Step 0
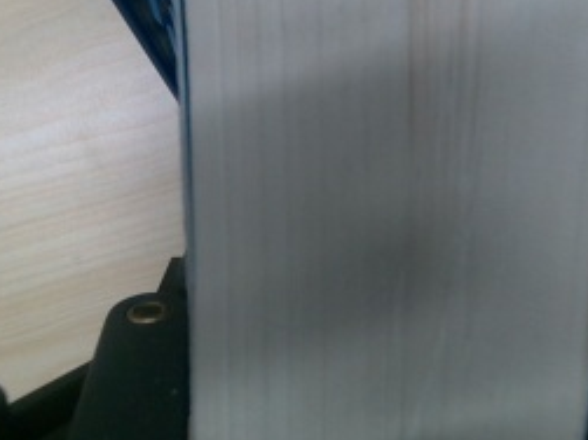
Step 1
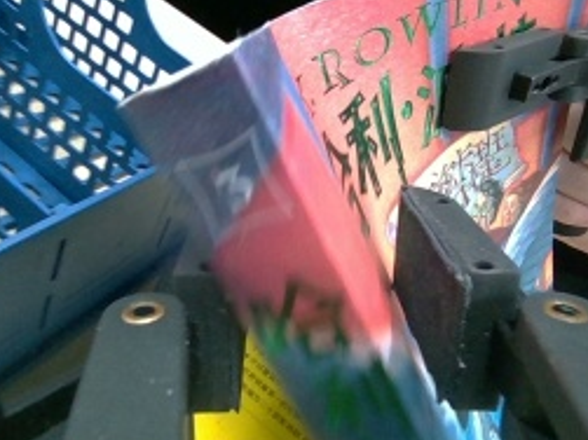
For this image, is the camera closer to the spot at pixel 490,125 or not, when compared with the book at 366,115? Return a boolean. False
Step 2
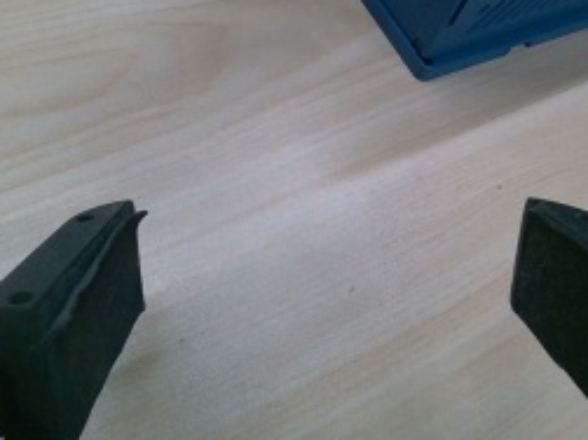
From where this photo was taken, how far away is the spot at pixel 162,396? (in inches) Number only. 4.6
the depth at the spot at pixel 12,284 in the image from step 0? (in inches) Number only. 11.4
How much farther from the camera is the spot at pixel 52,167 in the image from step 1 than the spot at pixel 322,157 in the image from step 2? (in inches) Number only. 6.3
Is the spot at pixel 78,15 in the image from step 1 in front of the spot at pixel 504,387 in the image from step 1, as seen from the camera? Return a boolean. False
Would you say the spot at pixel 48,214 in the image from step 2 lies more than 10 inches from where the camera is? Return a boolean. False
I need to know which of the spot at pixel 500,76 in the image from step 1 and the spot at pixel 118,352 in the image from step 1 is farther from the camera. spot at pixel 500,76 in the image from step 1
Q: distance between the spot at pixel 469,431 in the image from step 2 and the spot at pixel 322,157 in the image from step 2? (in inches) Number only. 3.2
